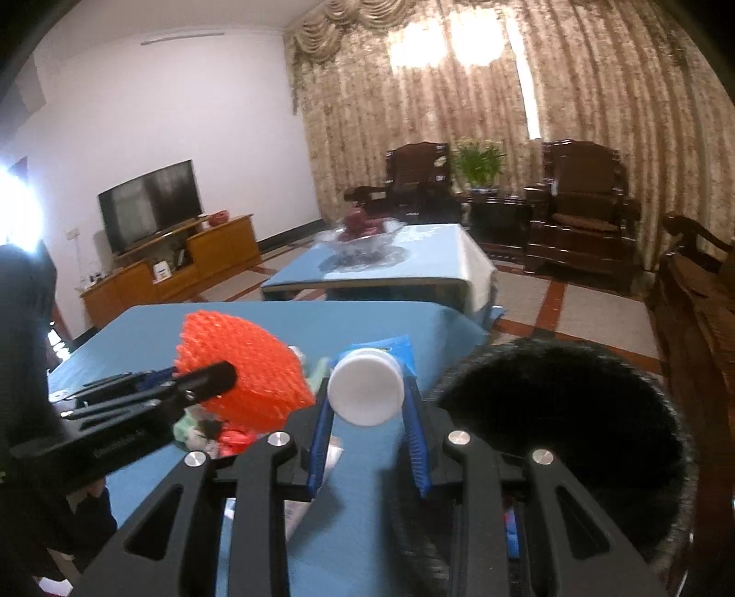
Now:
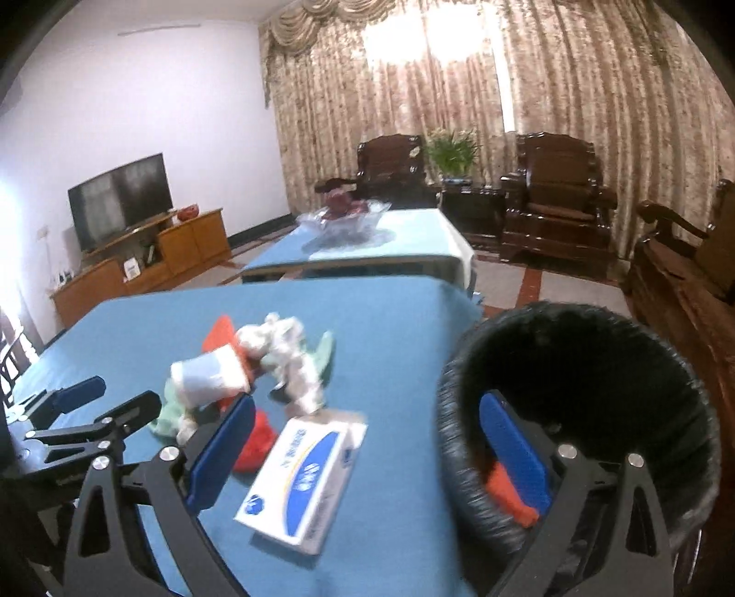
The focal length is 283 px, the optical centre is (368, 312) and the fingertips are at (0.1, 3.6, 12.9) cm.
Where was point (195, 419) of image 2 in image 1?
[204, 430]
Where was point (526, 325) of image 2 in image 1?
[509, 362]
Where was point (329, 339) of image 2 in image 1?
[323, 366]
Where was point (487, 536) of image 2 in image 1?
[413, 565]
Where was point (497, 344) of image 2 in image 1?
[477, 380]
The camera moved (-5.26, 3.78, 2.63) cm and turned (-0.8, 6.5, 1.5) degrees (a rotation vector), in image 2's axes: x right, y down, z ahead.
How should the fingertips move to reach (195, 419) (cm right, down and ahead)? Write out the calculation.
In image 1: (204, 430)
Lens distortion: too large to triangulate
Depth ≈ 23.9 cm
Right of the camera ≈ -18.0 cm
Down from the camera ≈ 11.1 cm
Offset = (right, down, depth) - fingertips = (-18.0, 11.1, 23.9) - (0.1, 3.6, 12.9) = (-18.1, 7.5, 11.0) cm
Is that point where the fingertips would close? no
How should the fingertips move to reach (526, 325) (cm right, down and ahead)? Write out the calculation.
In image 1: (509, 362)
Lens distortion: too large to triangulate
Depth ≈ 30.6 cm
Right of the camera ≈ 19.4 cm
Down from the camera ≈ 1.6 cm
Offset = (right, down, depth) - fingertips = (19.4, 1.6, 30.6) - (0.1, 3.6, 12.9) = (19.3, -2.0, 17.7) cm
Is that point where the fingertips would close? no
